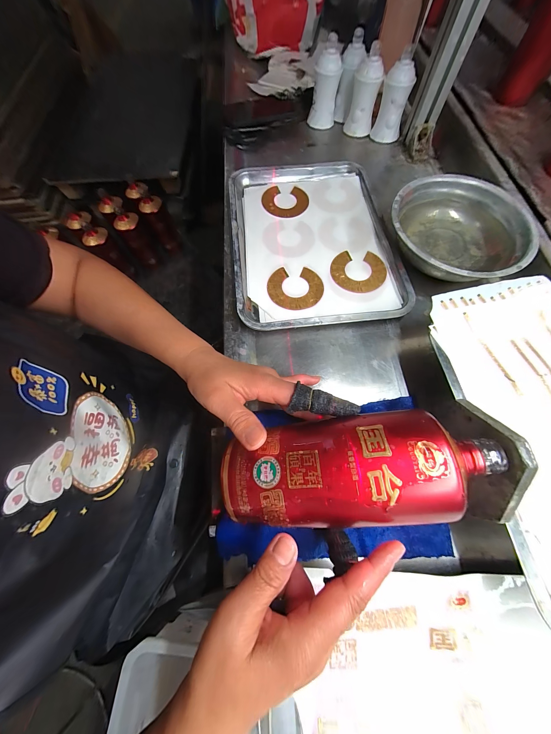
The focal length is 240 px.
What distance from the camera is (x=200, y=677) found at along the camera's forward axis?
0.14 meters

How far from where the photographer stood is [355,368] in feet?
1.08

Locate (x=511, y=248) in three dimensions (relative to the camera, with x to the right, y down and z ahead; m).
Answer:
(0.351, -0.177, 0.356)

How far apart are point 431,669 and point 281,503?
8.64 inches

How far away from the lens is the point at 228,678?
0.14m

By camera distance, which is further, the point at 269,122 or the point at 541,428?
the point at 269,122

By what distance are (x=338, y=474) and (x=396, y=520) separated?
56 millimetres

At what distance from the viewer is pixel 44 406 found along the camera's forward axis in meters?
0.17

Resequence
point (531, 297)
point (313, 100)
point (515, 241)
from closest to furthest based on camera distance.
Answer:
point (531, 297), point (515, 241), point (313, 100)

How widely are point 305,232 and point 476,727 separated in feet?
1.94

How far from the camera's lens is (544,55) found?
0.47m

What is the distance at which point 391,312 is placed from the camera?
1.100ft

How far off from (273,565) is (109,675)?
3.793 feet

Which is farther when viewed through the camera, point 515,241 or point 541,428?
point 515,241

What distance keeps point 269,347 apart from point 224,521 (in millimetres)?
210

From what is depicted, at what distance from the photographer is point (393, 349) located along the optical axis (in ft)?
1.10

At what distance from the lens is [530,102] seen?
0.50m

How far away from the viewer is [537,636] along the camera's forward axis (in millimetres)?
217

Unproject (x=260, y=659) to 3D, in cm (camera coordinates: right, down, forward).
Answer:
(-0.9, 16.7, 13.6)

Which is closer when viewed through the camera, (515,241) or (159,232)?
(515,241)

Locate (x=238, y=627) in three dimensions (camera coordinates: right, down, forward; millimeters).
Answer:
(-22, 154, 141)

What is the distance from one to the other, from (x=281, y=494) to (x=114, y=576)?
20.0 centimetres

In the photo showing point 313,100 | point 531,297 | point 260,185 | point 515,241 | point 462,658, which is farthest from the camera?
point 313,100
